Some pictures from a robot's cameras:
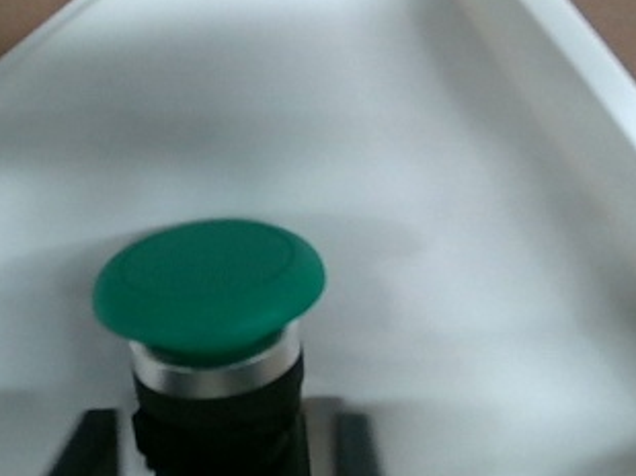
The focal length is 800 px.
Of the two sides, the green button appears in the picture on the left.
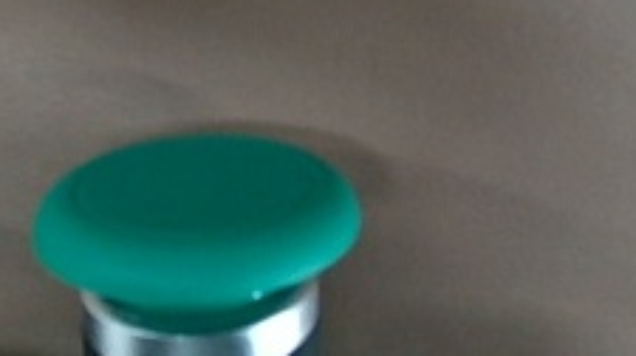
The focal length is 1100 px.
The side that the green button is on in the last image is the left.
